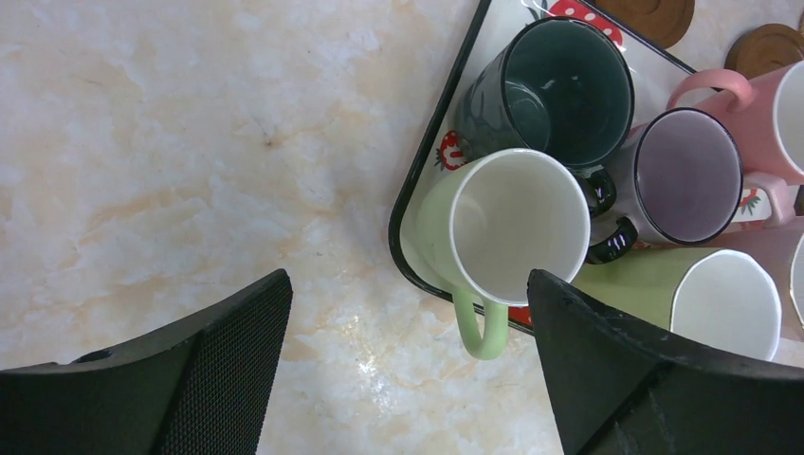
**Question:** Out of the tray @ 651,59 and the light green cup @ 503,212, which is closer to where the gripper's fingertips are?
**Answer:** The light green cup.

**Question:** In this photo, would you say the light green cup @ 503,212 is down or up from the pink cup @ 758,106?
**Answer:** Down.

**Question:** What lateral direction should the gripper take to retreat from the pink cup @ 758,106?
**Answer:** Left.

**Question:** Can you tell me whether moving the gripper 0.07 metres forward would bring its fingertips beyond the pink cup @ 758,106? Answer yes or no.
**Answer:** No.

